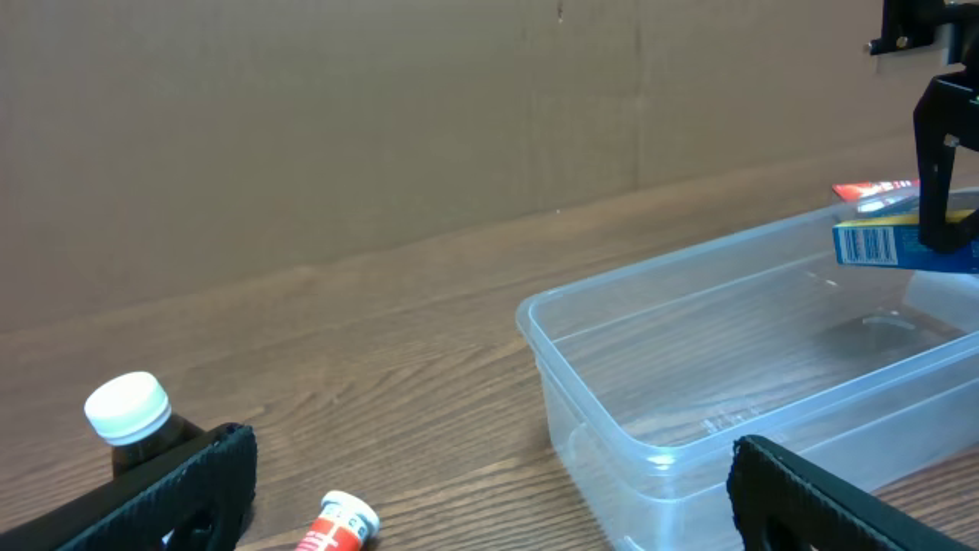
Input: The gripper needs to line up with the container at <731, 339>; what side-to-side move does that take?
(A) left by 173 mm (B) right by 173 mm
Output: B
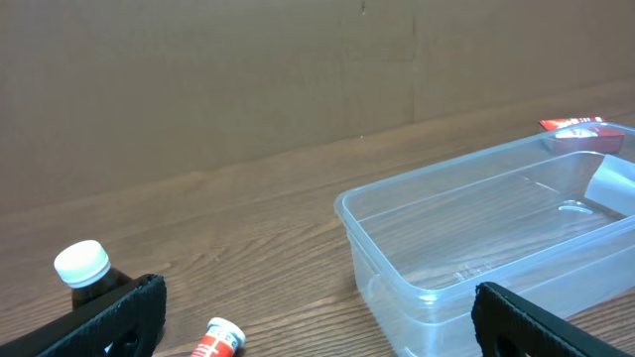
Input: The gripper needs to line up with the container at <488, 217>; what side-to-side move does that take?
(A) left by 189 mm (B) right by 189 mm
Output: B
